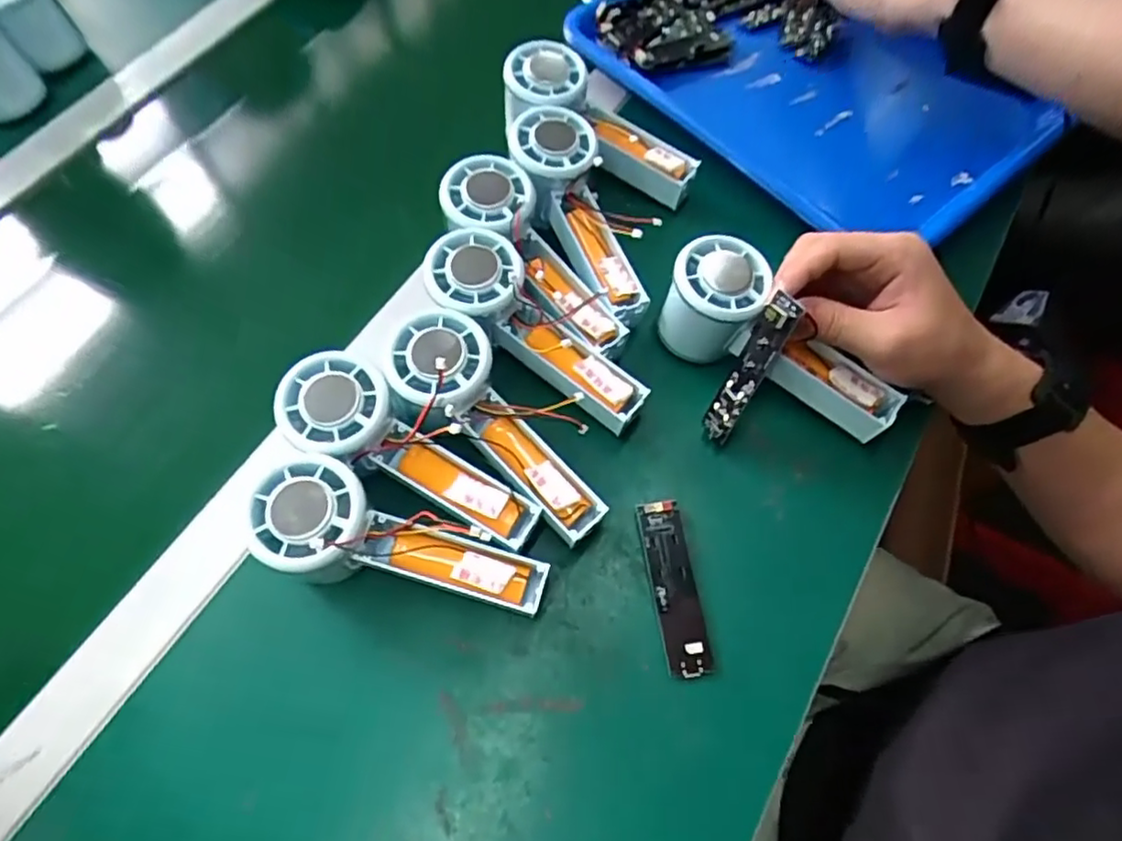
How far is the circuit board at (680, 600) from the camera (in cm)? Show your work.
Opposite edges: (654, 502), (694, 678)
Real span ≈ 9.8 cm
Apparent span = √((694 - 654)² + (678 - 502)²) = 180 px
Focal length ≈ 640 px
Distance = focal length · real span / apparent span = 640 · 9.8 / 180 = 34.8 cm
